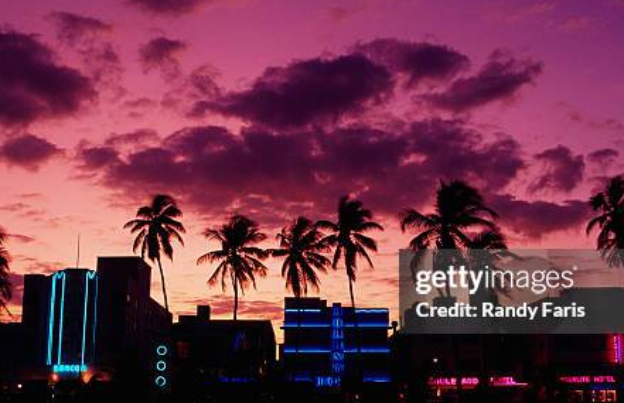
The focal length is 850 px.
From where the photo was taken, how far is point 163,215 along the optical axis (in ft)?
250

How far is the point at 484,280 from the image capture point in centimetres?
7100

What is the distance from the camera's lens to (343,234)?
69.6 m

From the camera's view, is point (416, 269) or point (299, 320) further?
point (299, 320)

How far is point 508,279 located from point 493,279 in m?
1.87

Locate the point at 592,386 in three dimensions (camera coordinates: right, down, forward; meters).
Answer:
(25.74, 17.04, 77.73)

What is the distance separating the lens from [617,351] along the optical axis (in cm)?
7819

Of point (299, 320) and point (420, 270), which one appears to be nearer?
point (420, 270)

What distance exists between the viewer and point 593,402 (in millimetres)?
73622

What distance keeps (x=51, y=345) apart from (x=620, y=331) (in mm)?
52645

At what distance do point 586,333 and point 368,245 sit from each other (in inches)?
998

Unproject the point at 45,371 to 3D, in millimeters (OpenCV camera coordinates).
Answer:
(-24646, 15742, 78964)

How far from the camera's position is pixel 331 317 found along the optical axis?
261 feet

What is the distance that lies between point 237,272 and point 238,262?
90cm

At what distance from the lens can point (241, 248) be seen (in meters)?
77.3

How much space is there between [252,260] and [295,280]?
586 centimetres

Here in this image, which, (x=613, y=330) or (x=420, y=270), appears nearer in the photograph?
(x=420, y=270)

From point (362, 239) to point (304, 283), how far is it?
7830 millimetres

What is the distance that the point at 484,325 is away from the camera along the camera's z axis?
7900cm

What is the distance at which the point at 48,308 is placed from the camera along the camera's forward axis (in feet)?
261

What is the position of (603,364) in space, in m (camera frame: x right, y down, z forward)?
(27.00, 15.08, 78.33)
